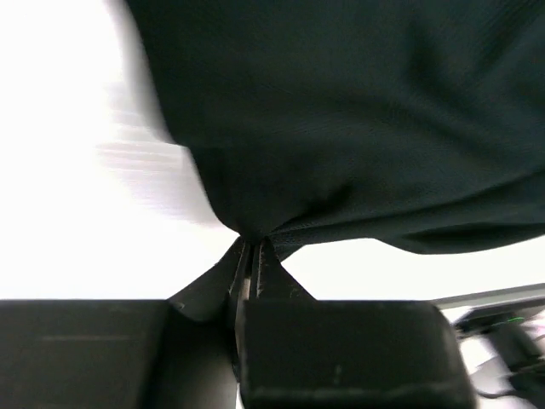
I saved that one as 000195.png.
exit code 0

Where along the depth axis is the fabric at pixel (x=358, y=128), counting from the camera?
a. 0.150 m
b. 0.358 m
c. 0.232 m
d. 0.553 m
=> a. 0.150 m
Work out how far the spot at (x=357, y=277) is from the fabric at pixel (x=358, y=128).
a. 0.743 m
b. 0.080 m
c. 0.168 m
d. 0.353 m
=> c. 0.168 m
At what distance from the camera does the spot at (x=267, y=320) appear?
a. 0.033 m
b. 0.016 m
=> a. 0.033 m
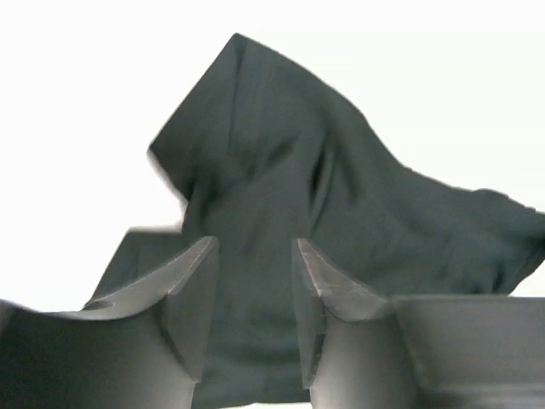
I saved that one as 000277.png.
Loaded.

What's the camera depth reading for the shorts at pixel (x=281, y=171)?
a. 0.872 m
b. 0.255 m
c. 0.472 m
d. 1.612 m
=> b. 0.255 m
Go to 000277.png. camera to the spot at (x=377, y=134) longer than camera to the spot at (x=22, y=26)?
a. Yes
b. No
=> a. Yes
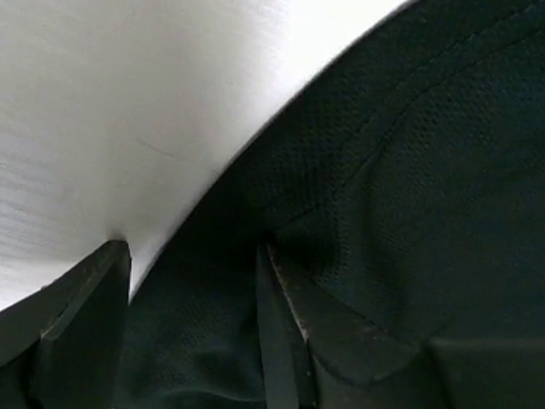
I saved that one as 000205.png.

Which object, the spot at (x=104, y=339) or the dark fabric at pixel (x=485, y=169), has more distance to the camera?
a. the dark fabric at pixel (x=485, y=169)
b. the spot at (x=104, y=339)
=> a. the dark fabric at pixel (x=485, y=169)
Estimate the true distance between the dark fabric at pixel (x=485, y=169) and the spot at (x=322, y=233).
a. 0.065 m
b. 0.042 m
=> b. 0.042 m
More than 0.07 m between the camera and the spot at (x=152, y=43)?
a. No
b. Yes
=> b. Yes
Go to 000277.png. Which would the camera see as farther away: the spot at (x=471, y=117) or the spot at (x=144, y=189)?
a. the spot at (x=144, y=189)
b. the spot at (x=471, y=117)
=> b. the spot at (x=471, y=117)
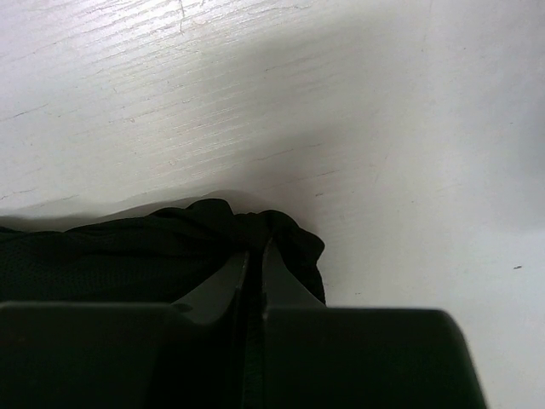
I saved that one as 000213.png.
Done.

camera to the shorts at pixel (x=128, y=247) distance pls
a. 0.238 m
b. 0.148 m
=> b. 0.148 m
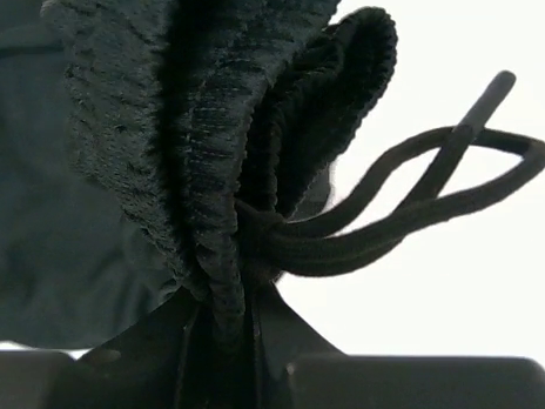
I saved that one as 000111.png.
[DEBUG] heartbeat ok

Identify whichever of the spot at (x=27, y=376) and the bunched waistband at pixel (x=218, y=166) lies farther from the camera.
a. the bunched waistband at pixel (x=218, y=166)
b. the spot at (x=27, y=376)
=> a. the bunched waistband at pixel (x=218, y=166)
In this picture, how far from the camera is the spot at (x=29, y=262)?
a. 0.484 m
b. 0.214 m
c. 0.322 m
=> c. 0.322 m
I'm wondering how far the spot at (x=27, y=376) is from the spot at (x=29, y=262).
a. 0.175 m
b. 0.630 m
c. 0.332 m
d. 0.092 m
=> c. 0.332 m
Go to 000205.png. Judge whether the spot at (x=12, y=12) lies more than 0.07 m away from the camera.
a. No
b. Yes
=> b. Yes
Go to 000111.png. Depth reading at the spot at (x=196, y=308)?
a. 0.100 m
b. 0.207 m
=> a. 0.100 m
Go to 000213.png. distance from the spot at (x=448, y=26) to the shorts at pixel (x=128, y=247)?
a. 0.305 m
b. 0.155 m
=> b. 0.155 m
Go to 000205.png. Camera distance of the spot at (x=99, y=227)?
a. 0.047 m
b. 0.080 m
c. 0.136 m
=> c. 0.136 m
